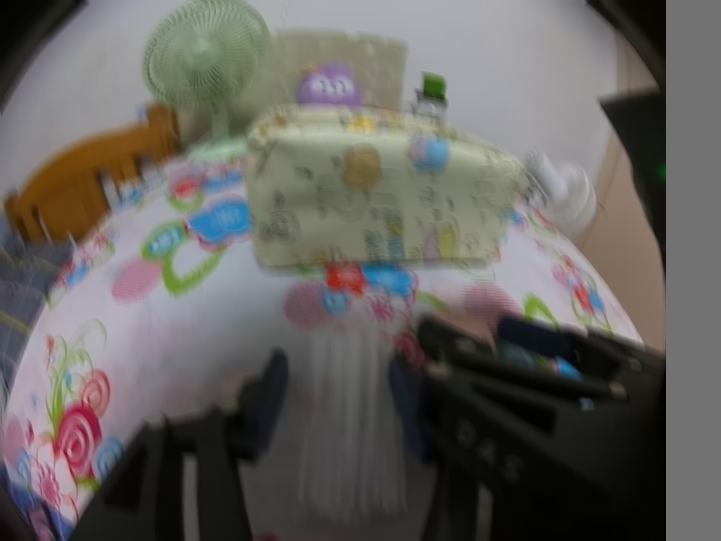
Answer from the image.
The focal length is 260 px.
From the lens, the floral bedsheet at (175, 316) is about 145 mm away.
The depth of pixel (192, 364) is 123 mm.
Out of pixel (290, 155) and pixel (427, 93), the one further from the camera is pixel (427, 93).
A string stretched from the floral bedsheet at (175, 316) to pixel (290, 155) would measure 123 mm.
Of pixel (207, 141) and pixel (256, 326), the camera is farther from pixel (207, 141).
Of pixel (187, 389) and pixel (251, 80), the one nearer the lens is pixel (187, 389).
